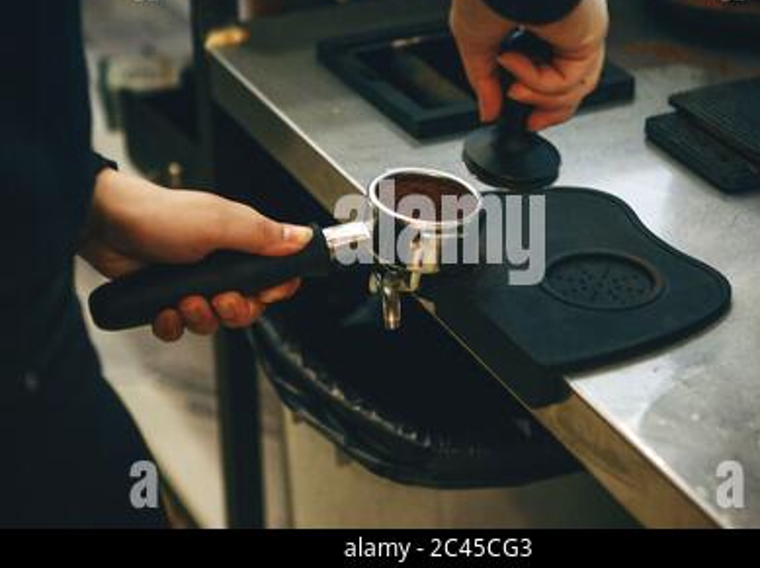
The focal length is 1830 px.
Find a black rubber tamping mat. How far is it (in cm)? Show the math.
Position in the image: (579, 297)
Opposite edges: (442, 321), (719, 274)
Span in pixels = √((719 − 442)² + (321 − 274)²) = 281 px
Real span ≈ 15.1 cm
Depth = focal length × real span ÷ span in pixels = 1830 × 15.1 ÷ 281 = 98.3 cm
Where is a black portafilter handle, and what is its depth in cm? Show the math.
Position in the image: (200, 280)
Opposite edges: (88, 307), (329, 252)
Span in pixels = √((329 − 88)² + (307 − 252)²) = 247 px
Real span ≈ 13.0 cm
Depth = focal length × real span ÷ span in pixels = 1830 × 13.0 ÷ 247 = 96.3 cm
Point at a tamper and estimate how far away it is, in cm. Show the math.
Position in the image: (512, 133)
Opposite edges: (508, 188), (524, 32)
Span in pixels = √((524 − 508)² + (188 − 32)²) = 157 px
Real span ≈ 9.2 cm
Depth = focal length × real span ÷ span in pixels = 1830 × 9.2 ÷ 157 = 107.2 cm
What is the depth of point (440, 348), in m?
1.278
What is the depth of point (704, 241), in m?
1.053
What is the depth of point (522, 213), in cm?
105.3
